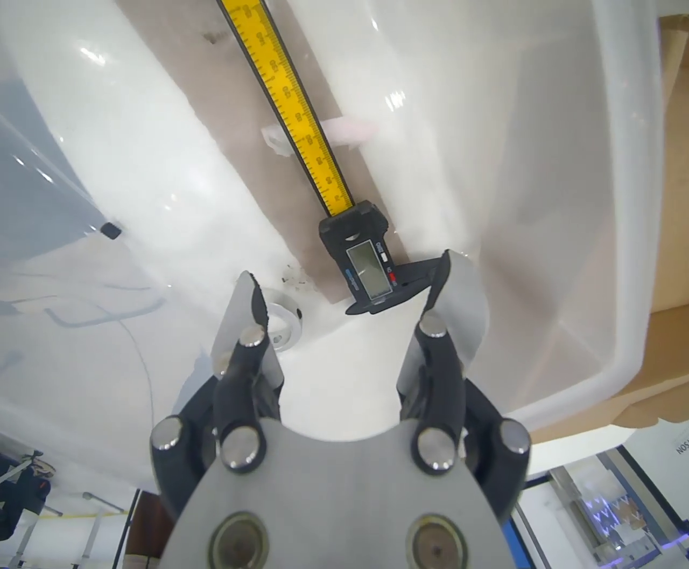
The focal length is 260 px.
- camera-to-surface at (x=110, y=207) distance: 13.0 cm
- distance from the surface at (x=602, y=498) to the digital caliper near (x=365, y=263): 467.8 cm
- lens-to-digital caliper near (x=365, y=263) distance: 14.3 cm
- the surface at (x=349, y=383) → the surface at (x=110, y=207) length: 21.7 cm
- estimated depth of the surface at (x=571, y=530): 266.8 cm
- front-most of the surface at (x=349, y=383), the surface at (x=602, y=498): the surface at (x=349, y=383)
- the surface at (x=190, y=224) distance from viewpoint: 14.1 cm
